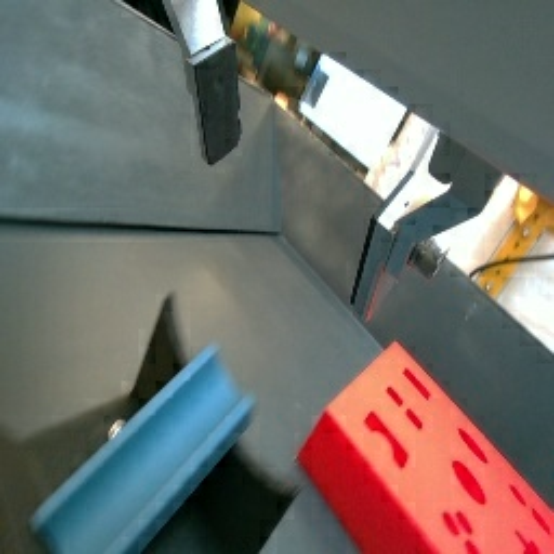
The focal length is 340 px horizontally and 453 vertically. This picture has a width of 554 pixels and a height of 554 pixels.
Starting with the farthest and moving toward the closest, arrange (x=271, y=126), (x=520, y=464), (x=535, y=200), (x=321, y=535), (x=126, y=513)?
1. (x=271, y=126)
2. (x=535, y=200)
3. (x=520, y=464)
4. (x=321, y=535)
5. (x=126, y=513)

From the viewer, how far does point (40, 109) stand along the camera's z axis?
0.316 m

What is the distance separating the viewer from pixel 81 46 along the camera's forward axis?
0.356 meters

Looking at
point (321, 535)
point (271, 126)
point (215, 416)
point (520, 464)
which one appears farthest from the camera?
point (271, 126)

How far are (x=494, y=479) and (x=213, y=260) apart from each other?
1.215 ft

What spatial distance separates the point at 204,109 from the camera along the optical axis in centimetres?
14.2

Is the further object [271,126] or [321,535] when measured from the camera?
[271,126]

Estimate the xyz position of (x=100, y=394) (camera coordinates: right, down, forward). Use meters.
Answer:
(-0.119, 0.062, 0.235)

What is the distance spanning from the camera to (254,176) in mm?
594

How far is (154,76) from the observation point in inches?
17.08

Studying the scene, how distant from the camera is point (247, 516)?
18.7 cm

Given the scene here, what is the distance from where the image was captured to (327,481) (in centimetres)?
27.9

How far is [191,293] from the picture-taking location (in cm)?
37.2

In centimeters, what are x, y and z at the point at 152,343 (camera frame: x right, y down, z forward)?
(-7.9, 3.3, 22.5)

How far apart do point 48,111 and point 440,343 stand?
55.4 centimetres

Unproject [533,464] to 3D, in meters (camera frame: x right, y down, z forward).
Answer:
(0.359, 0.192, 0.458)

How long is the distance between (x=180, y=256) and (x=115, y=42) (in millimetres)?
202

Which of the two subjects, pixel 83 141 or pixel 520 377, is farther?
pixel 520 377

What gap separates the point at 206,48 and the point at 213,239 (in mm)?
362

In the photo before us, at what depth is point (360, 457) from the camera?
0.263 meters

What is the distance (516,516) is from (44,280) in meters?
0.462

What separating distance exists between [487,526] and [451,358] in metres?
0.252

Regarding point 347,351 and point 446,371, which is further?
point 446,371
